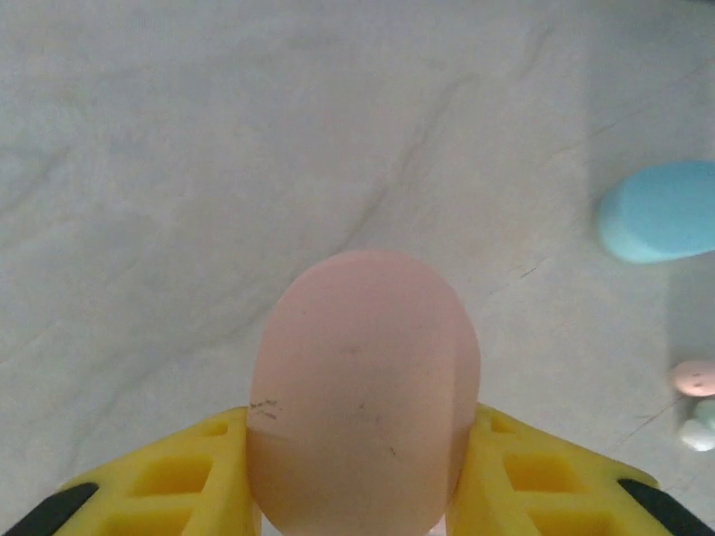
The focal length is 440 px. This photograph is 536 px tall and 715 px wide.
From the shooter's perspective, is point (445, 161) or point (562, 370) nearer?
point (562, 370)

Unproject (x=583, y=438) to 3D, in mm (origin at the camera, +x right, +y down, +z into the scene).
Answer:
(99, 72, 185)

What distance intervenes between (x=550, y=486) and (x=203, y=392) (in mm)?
153

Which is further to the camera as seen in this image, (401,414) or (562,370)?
(562,370)

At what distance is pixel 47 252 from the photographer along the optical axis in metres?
0.200

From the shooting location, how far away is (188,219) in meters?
0.204

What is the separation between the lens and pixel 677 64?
0.750 feet

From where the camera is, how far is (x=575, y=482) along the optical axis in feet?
0.202

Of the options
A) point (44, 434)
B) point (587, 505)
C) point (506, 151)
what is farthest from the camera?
point (506, 151)

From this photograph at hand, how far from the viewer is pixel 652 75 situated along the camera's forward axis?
227 mm

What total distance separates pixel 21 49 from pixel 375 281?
0.838 ft

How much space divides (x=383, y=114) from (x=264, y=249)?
9.0 centimetres

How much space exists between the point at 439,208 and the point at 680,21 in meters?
0.174

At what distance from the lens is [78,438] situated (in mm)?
181

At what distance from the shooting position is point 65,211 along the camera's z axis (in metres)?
0.204

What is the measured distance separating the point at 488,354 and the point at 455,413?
0.125 metres

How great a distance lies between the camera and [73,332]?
0.628 ft

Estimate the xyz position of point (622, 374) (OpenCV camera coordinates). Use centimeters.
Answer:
(11.9, 4.6, 19.1)

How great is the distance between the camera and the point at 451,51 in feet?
0.748

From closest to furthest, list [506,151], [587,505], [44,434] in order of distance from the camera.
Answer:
[587,505] < [44,434] < [506,151]

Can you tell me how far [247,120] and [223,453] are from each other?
0.184 metres

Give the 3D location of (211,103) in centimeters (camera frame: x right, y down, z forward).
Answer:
(-7.0, -8.3, 21.9)

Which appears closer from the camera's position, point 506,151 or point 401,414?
point 401,414
